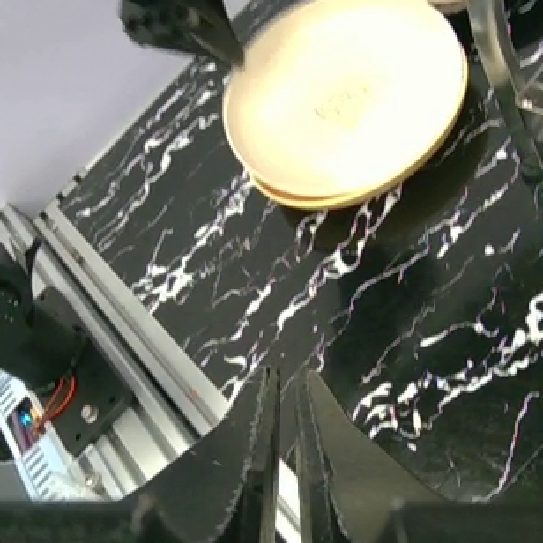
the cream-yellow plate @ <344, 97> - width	19.5 cm
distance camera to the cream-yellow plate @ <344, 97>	59.2 cm
